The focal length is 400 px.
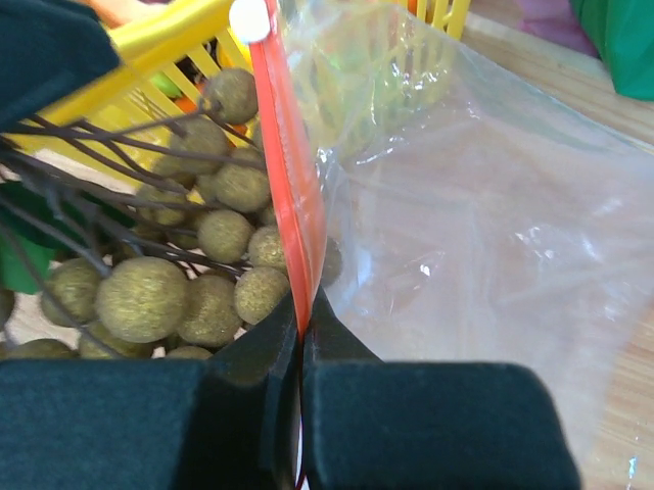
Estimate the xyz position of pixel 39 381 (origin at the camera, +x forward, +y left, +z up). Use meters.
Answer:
(0.032, 0.023, -0.011)

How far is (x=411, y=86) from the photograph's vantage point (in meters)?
0.343

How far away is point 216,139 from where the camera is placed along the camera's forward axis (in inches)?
5.55

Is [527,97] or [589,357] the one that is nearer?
[589,357]

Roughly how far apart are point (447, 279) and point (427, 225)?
0.047m

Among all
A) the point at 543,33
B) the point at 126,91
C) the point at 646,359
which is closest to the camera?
the point at 126,91

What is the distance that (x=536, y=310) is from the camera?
1.025 ft

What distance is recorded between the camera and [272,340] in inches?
3.58

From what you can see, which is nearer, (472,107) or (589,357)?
(589,357)

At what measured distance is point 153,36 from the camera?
0.170 metres

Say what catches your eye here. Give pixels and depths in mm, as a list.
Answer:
- bag [460, 235]: 326 mm
- zipper [286, 163]: 115 mm

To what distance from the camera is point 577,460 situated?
0.278m

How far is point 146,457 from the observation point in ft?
0.094

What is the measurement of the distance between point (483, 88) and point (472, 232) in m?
0.129

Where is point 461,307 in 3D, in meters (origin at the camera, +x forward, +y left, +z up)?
(0.316, -0.109, -0.052)

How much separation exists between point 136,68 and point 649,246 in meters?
0.377

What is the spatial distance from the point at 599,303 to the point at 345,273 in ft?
0.652

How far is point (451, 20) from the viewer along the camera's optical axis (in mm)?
288
